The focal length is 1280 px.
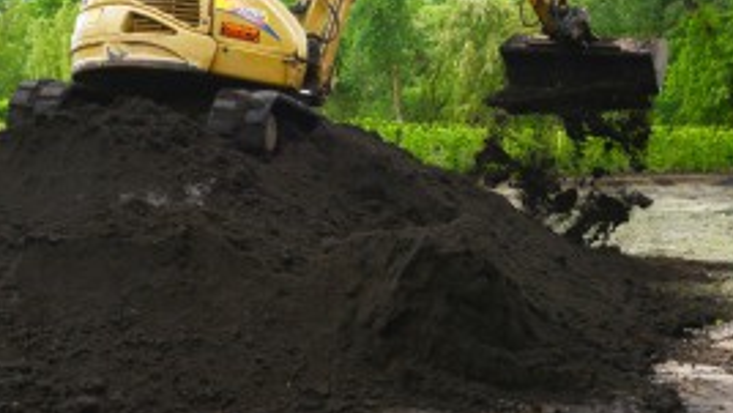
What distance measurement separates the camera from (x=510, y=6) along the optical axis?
37.4m

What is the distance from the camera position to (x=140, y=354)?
8.03 meters

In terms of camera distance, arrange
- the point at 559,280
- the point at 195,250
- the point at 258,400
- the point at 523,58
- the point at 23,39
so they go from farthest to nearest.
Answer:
the point at 23,39, the point at 523,58, the point at 559,280, the point at 195,250, the point at 258,400

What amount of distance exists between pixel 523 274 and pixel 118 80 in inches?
174

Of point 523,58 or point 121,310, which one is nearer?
point 121,310

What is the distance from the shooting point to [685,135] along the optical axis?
3409 cm

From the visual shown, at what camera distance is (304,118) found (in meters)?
12.4

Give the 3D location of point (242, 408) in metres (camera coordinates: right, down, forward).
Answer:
(-0.72, 1.17, 7.52)

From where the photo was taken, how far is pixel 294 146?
12.1 m

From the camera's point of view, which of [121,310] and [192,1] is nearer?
[121,310]

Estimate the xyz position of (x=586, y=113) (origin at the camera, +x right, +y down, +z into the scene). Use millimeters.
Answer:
(2443, -1042, 14365)

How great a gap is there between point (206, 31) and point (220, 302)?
3702 mm

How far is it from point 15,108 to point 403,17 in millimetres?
33296

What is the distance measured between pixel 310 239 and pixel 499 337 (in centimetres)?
225

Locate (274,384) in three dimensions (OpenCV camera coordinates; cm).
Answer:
(-55, 106, 781)

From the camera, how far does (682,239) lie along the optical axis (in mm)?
18568

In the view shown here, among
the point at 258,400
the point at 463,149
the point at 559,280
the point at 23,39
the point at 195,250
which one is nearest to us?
the point at 258,400

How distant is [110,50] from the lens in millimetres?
11599

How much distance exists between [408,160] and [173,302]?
213 inches

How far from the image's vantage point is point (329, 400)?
7.64 m

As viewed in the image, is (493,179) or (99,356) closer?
(99,356)

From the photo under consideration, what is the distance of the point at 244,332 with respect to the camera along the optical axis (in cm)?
838

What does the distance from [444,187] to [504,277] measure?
4.26 m
